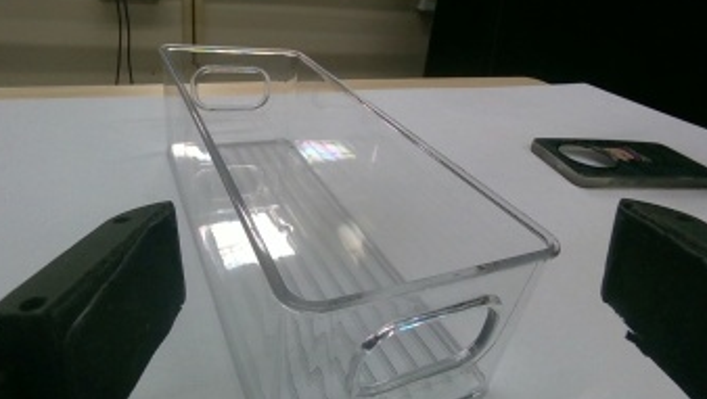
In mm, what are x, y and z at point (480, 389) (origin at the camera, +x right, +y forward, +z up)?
(52, 187, -78)

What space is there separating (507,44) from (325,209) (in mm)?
1595

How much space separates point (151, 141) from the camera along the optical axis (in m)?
0.345

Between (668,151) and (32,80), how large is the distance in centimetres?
149.8

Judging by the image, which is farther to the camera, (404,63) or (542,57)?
(404,63)

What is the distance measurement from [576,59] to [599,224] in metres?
1.377

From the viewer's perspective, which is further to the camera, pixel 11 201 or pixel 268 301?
pixel 11 201

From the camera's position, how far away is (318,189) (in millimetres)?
308

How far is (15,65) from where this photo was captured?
4.007 feet

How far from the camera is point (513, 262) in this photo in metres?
0.143

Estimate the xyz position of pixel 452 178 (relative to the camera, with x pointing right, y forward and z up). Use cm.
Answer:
(4.2, 19.5, 0.9)

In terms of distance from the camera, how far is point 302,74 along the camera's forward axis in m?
0.325

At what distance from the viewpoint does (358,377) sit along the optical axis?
131 millimetres

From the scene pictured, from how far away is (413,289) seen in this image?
12.5 centimetres

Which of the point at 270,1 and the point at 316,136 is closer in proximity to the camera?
the point at 316,136

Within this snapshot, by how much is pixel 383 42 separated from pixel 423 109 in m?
1.533

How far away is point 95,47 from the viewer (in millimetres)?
1303

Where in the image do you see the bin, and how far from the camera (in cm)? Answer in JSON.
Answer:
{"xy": [323, 212], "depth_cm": 28.6}
